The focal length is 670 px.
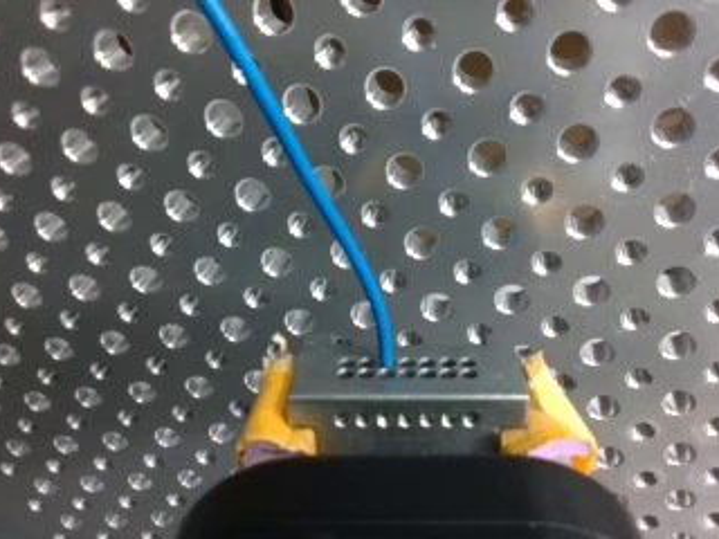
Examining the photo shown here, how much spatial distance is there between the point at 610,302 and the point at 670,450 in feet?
0.190

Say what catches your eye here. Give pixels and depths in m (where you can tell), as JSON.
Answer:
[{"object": "grey connector", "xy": [401, 407], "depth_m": 0.113}, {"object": "blue cable", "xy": [304, 169]}]

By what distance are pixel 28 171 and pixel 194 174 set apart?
4.6cm

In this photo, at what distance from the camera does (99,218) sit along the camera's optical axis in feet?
0.617

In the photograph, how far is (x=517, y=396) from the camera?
0.111 m

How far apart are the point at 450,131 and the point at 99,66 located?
0.084 metres

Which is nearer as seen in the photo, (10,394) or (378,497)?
(378,497)

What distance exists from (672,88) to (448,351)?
2.97 inches

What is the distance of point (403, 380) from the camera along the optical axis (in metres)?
0.117

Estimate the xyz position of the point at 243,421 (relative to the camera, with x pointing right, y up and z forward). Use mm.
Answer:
(-37, -49, 220)

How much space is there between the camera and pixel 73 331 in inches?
8.37

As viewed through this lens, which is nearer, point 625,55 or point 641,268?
point 625,55

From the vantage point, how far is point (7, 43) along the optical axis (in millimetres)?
166

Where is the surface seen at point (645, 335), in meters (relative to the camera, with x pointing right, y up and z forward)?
(0.076, -0.018, 0.175)

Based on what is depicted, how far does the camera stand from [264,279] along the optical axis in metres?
0.189

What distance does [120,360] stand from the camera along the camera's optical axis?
21.6 centimetres

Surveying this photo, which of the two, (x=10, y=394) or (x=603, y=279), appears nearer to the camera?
(x=603, y=279)

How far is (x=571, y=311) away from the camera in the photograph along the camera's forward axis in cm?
17.6
